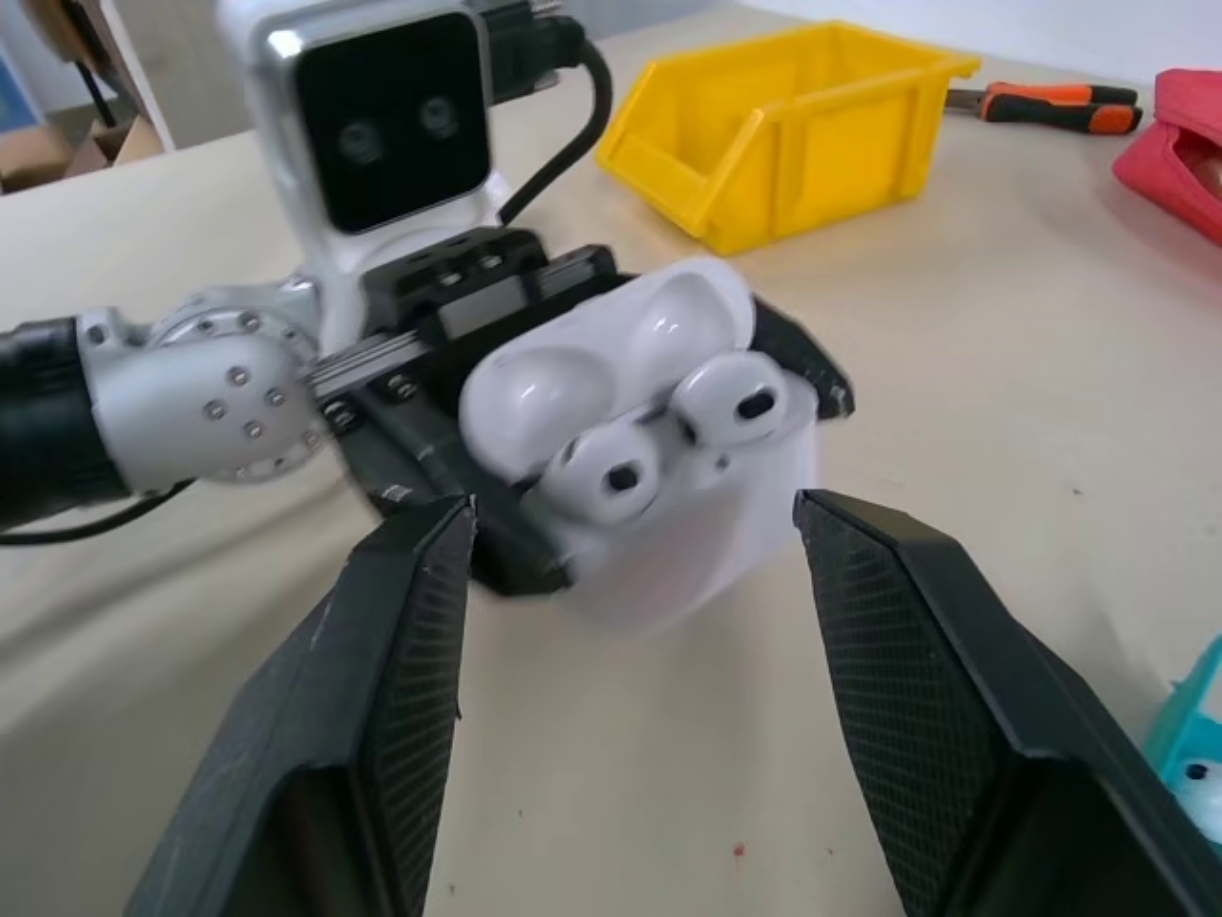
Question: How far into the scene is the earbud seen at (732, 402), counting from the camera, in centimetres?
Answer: 13.5cm from the camera.

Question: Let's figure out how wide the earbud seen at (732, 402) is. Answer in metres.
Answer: roughly 0.020m

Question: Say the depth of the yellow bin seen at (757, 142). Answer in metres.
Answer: I'd say 0.391m.

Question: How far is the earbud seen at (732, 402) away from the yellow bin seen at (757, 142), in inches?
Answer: About 12.0in apart.

